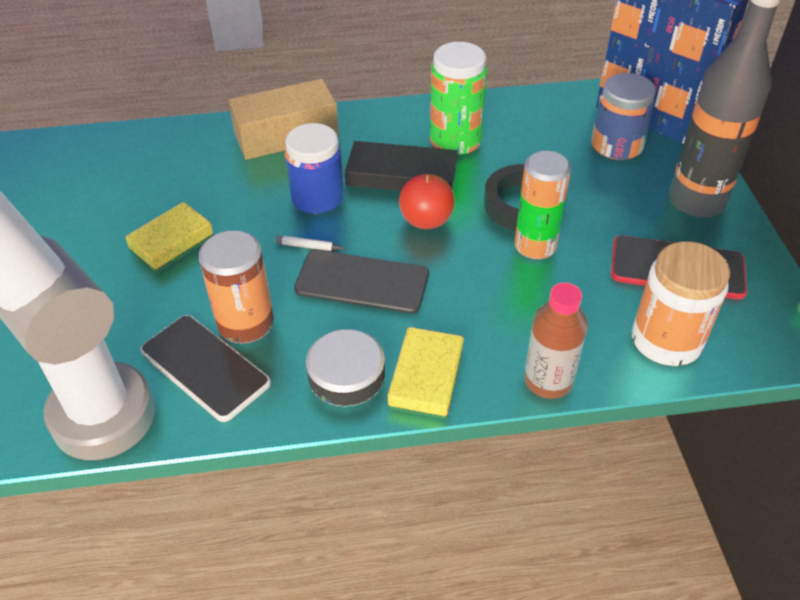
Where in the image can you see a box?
[280,115]

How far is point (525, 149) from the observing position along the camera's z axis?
1200 millimetres

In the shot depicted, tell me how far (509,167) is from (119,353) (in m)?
0.553

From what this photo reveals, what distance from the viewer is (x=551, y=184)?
0.959 meters

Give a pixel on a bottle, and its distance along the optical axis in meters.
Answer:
(556, 343), 0.846 meters

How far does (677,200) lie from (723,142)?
0.114 meters

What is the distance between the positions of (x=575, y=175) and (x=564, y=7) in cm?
224.3

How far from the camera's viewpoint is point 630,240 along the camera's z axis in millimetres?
1064

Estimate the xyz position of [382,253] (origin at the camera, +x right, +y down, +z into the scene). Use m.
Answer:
(-0.022, -0.059, 1.064)

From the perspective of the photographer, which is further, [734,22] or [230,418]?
[734,22]

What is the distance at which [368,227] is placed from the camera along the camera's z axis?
109.6 centimetres

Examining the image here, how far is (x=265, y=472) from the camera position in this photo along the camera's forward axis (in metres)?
1.866

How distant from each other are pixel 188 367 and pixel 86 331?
195 mm

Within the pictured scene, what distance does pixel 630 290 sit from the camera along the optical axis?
1.019 meters

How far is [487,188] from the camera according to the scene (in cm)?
110.8

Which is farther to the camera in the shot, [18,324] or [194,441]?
[194,441]

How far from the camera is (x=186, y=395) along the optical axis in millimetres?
922

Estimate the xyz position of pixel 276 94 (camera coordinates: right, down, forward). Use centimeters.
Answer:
(-17.4, -29.0, 119.2)
